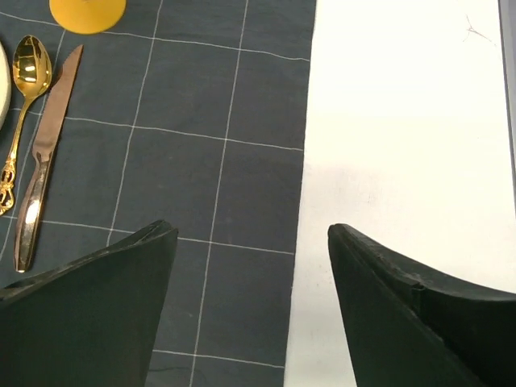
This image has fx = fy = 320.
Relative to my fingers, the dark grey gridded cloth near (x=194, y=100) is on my left.
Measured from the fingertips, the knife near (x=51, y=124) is 0.246 metres away.
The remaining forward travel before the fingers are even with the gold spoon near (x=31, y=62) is 0.187 metres.
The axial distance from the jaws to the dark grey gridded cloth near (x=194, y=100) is 0.180 metres.
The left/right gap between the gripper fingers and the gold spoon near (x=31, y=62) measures 0.200 metres left.
